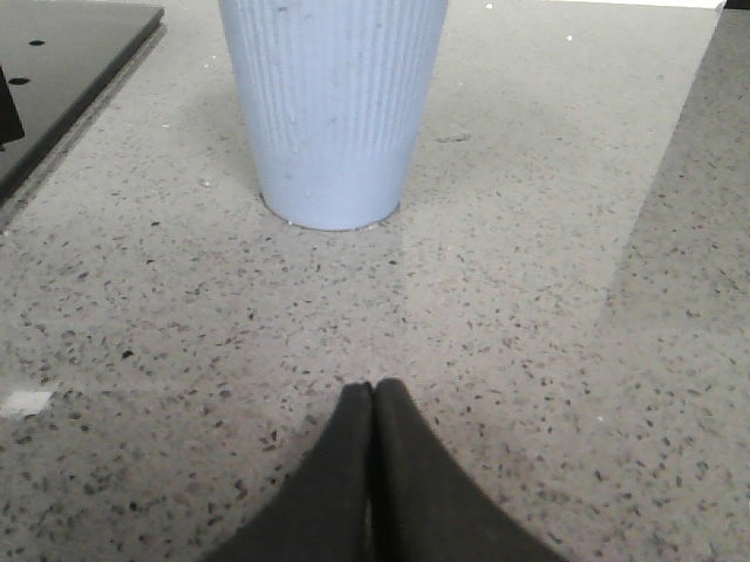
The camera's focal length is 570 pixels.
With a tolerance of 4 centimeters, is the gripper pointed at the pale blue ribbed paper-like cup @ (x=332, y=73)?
No
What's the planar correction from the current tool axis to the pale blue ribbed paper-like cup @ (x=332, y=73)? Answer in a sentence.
Aligning the claw with the pale blue ribbed paper-like cup @ (x=332, y=73) in the gripper's own frame takes 1.3 centimeters left and 6.5 centimeters up.
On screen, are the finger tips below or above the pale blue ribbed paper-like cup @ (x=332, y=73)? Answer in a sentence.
The finger tips appear below the pale blue ribbed paper-like cup @ (x=332, y=73) in the image.
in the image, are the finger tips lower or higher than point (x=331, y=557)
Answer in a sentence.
In the image, the finger tips appear higher than point (x=331, y=557).
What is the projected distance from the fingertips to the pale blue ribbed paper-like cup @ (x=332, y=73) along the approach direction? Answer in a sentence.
The forward offset of the pale blue ribbed paper-like cup @ (x=332, y=73) from the gripper's fingertips along the approach axis is 8.1 centimeters.
